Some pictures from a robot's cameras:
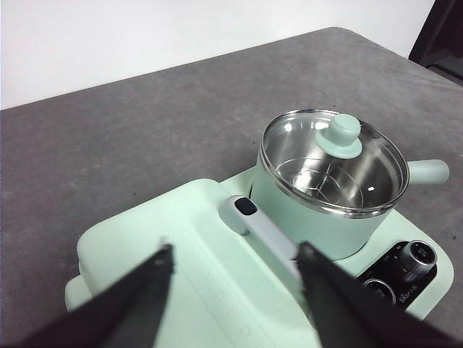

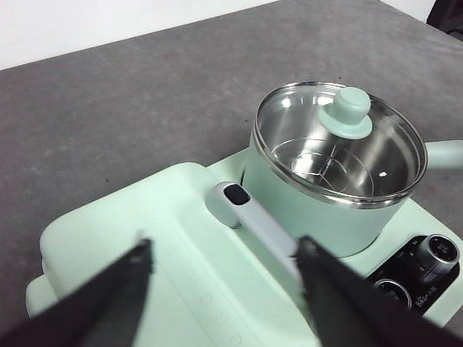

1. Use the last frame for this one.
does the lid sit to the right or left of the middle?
right
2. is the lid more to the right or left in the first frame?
right
